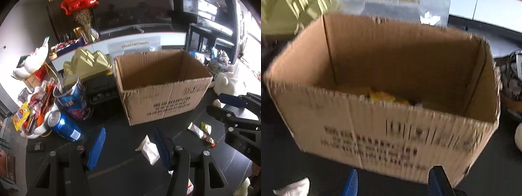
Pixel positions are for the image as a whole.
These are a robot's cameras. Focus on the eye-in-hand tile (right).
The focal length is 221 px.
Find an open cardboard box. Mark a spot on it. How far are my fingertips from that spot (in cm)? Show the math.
Where the fingertips would meet: at (394, 173), depth ≈ 12.9 cm
Open cardboard box: at (390, 131), depth ≈ 20.6 cm
Forward = object depth − fingertip depth = 20.6 − 12.9 = 7.7 cm
Right of the fingertips ≈ -0.4 cm
Down from the fingertips ≈ -1.9 cm
Distance = √(forward² + right² + down²) = √(7.7² + (-0.4)² + (-1.9)²) = 7.9 cm
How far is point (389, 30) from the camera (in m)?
0.288
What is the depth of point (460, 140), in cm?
18.9
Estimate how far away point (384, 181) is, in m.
0.294
